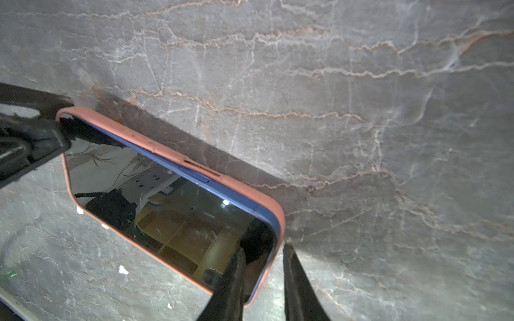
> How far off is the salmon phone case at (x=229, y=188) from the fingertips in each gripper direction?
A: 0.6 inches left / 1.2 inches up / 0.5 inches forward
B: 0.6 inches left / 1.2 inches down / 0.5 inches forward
A: 0.6 inches left / 1.2 inches up / 0.5 inches forward
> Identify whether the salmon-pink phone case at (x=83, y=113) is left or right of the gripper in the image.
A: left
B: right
A: left
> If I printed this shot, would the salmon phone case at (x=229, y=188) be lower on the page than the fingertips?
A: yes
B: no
B: no
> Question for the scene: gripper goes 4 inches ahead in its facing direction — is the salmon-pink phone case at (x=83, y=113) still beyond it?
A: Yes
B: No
B: No
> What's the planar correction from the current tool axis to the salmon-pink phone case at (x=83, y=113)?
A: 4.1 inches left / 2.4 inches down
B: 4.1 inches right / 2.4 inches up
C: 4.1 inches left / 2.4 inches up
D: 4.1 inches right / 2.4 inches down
C: 4.1 inches left / 2.4 inches up
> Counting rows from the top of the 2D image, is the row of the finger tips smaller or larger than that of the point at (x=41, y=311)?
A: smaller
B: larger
A: smaller
